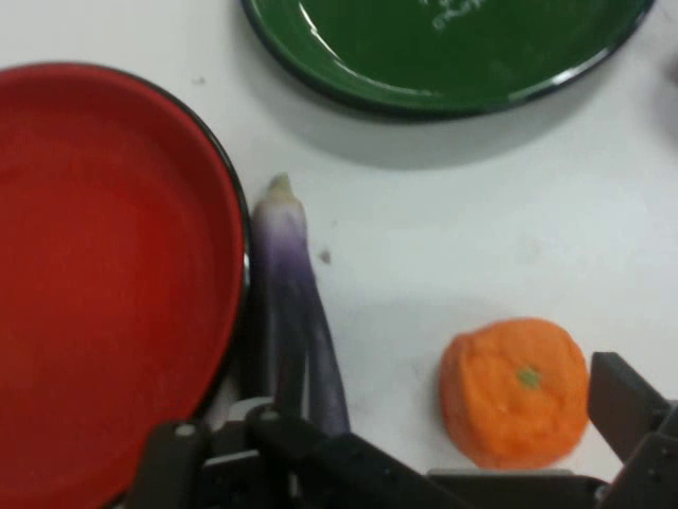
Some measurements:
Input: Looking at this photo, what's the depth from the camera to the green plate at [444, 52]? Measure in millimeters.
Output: Estimated at 333 millimeters.
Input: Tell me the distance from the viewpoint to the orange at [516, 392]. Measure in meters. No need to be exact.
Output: The camera is 0.24 meters from the orange at [516, 392].
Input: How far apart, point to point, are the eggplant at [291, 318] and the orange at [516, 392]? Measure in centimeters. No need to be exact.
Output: approx 10 centimeters
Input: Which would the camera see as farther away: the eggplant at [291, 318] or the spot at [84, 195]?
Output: The spot at [84, 195] is farther.
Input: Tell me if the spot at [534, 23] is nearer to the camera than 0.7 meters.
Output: Yes
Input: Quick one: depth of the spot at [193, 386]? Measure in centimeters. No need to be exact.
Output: It's 28 centimeters away.
